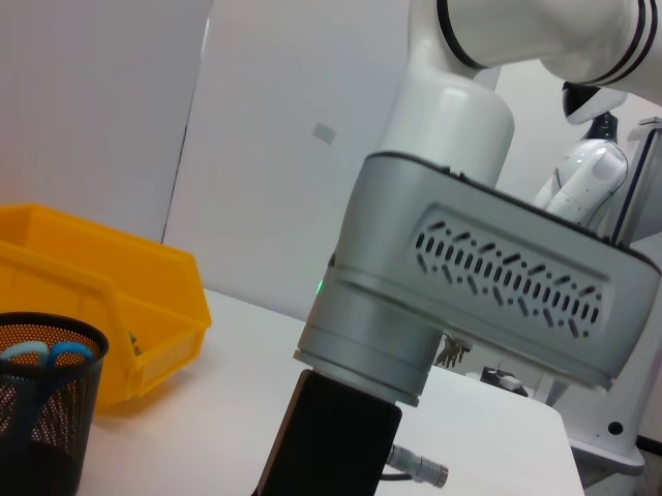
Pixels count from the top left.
Prompt: From this vantage point, how far off is the spot at pixel <20, 452>? Reply in plain English.
Response: From where the picture was taken, the spot at pixel <20, 452> is about 0.375 m away.

Prompt: From this vantage point, how far off is the spot at pixel <302, 235>? Reply in plain English.
Response: From where the picture was taken, the spot at pixel <302, 235> is about 0.886 m away.

Prompt: From this vantage point, how far off is the spot at pixel <627, 398>? Reply in plain English.
Response: From where the picture was taken, the spot at pixel <627, 398> is about 1.916 m away.

Prompt: From this vantage point, how far off is the spot at pixel <603, 135>? Reply in plain English.
Response: From where the picture was taken, the spot at pixel <603, 135> is about 1.944 m away.

Prompt: From this vantage point, how far off is the spot at pixel <578, 406>? Reply in plain English.
Response: From where the picture was taken, the spot at pixel <578, 406> is about 1.958 m away.

Prompt: From this vantage point, how far off is the spot at pixel <527, 445>? Reply in plain English.
Response: From where the picture was taken, the spot at pixel <527, 445> is about 0.682 m away.

